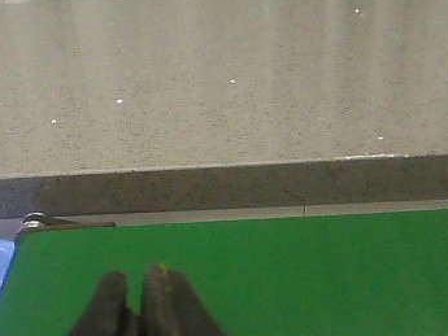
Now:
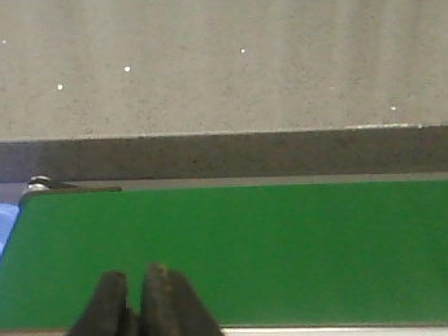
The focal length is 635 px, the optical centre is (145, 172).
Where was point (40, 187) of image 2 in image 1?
[36, 224]
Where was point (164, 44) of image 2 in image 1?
[156, 76]
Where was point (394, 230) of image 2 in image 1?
[385, 262]
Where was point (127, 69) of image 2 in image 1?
[120, 102]
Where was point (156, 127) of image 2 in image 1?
[149, 162]
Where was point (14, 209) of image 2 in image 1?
[11, 246]
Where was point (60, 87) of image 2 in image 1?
[54, 121]
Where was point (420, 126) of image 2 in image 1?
[406, 156]
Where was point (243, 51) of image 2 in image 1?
[234, 81]
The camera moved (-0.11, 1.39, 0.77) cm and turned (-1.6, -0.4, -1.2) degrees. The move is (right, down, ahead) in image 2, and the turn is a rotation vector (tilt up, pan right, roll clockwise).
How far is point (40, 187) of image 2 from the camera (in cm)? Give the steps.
Match in image 1: (36, 224)
Lens distortion: small
Without the rotation = (36, 224) rotated by (1.6, 0.4, 1.2) degrees = (40, 204)
Disparity in y = 204 - 187 = 17 px
Pixels from centre = 204 - 172 = 32 px
Depth = (focal length * move down - pixels from centre * move ahead) / disparity = (635 * 1.39 - 32 * 0.77) / 17 = (882.65 - 24.64) / 17 = 858.01 / 17 = 50.5 cm
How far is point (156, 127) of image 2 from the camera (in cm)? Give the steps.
Match in image 1: (149, 162)
Lens distortion: small
Without the rotation = (149, 162) rotated by (1.6, 0.4, 1.2) degrees = (154, 144)
Disparity in y = 144 - 127 = 17 px
Pixels from centre = 144 - 172 = -28 px
Depth = (focal length * move down - pixels from centre * move ahead) / disparity = (635 * 1.39 - (-28) * 0.77) / 17 = (882.65 - (-21.56)) / 17 = 904.21 / 17 = 53.2 cm
